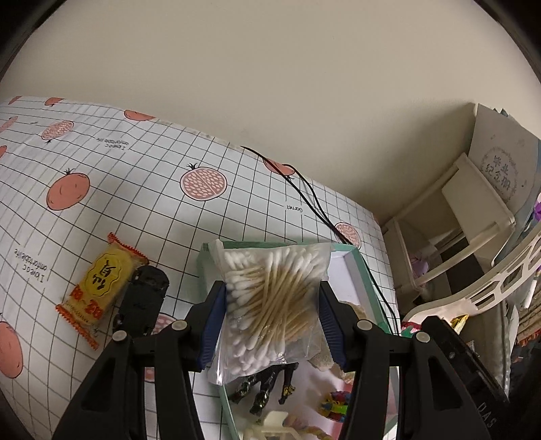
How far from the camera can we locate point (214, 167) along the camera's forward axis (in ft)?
0.997

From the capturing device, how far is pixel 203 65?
0.269 meters

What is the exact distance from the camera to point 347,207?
415mm

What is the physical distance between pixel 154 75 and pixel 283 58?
0.813 feet

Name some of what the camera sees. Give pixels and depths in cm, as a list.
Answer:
- green-rimmed white box (358, 267): 29.6 cm
- black toy car (142, 305): 14.1 cm
- yellow snack packet (101, 288): 12.8 cm

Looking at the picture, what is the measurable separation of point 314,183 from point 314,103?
0.161 m

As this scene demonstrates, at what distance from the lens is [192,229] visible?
0.231 meters

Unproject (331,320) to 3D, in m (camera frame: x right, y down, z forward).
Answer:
(0.028, 0.040, 0.086)

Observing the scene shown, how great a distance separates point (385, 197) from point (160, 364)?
558 mm

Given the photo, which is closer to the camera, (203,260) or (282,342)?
(282,342)

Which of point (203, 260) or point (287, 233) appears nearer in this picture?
point (203, 260)

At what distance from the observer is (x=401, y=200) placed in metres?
0.473

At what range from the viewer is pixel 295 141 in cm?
39.0

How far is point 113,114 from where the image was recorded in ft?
0.848

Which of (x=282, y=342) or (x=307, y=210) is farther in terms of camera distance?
(x=307, y=210)

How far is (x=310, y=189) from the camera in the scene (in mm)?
385

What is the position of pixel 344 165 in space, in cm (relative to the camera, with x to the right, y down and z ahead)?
(16.4, -14.9, 42.1)

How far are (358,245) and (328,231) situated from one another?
7.5 centimetres
